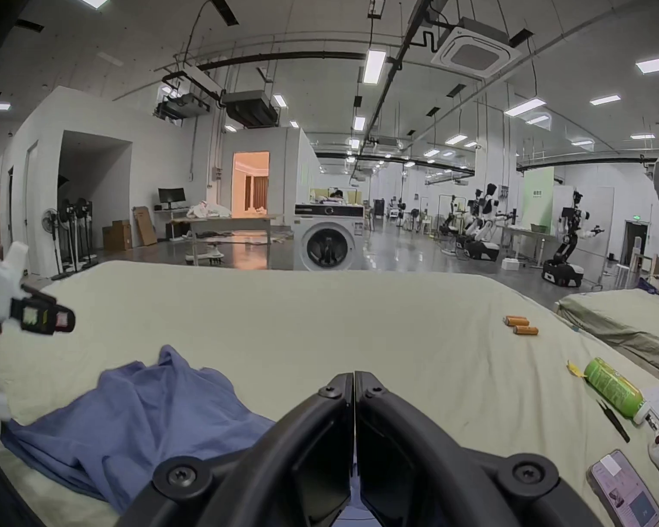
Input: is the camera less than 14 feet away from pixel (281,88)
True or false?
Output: false
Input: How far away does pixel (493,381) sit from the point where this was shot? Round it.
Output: approx. 1 foot
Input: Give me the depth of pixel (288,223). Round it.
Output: approx. 23 feet
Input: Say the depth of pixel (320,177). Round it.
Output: approx. 28 feet
